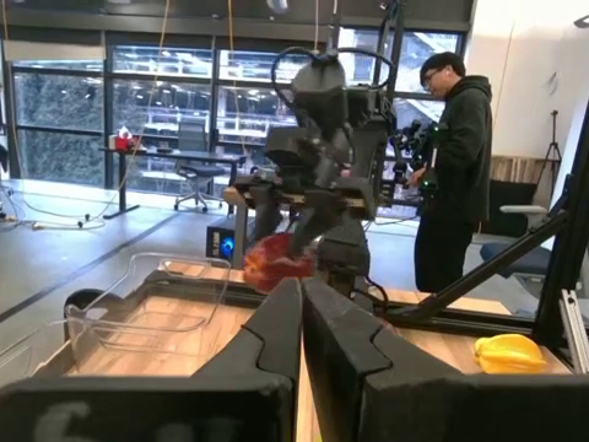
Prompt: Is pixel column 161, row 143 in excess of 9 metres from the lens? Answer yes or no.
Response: no

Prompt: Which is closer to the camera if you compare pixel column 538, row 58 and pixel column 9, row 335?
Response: pixel column 9, row 335

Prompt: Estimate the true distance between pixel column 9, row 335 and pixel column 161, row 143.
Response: 3.10 metres

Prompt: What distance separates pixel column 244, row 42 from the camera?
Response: 4.38 metres

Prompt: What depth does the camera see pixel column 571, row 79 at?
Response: 3.93 metres

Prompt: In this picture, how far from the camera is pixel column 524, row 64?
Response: 3.97 metres

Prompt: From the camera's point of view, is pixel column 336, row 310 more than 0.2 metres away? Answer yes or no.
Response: no

